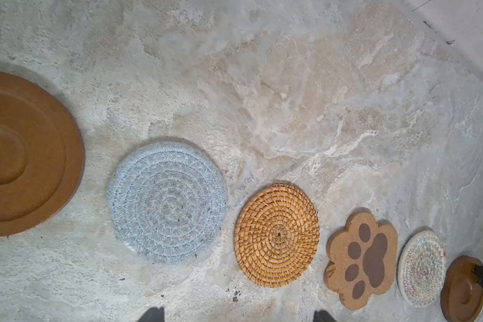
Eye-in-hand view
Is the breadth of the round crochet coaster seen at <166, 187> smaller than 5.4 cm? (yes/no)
no
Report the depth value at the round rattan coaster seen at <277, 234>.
about 27.0 cm
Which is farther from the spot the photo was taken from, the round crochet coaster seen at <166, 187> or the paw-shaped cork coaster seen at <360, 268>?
the paw-shaped cork coaster
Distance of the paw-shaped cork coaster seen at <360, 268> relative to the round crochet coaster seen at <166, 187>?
about 26.0 cm
